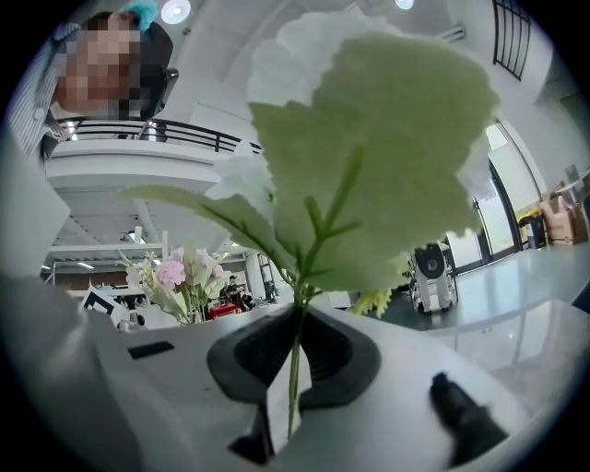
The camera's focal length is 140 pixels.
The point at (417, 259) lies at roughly 138.7 cm from the camera.
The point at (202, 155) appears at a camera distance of 179.1 cm.
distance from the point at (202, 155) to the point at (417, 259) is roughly 336.7 cm
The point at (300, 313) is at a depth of 10.2 cm.
